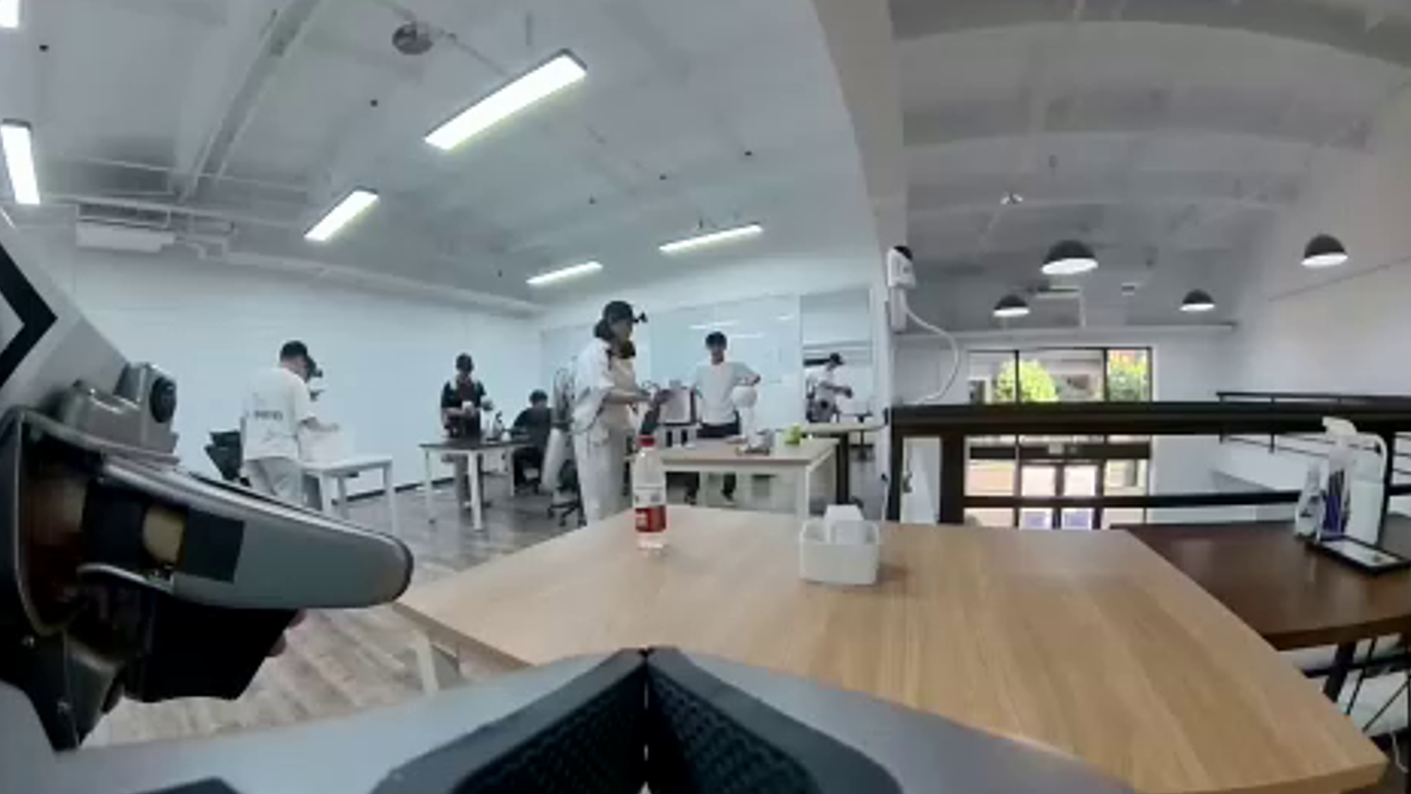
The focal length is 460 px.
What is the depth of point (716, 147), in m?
4.090
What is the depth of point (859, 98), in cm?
140.1
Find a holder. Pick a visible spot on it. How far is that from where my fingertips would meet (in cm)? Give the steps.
Where the fingertips would meet: pixel (624, 647), depth: about 10.7 cm
Holder: pixel (837, 555), depth: about 66.6 cm
Forward = object depth - fingertip depth = 66.6 - 10.7 = 55.9 cm
Right of the fingertips: about 29.2 cm
Down from the fingertips: about 13.8 cm
Distance = sqrt(forward^2 + right^2 + down^2) = sqrt(55.9^2 + 29.2^2 + 13.8^2) = 64.6 cm
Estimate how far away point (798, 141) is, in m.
3.901
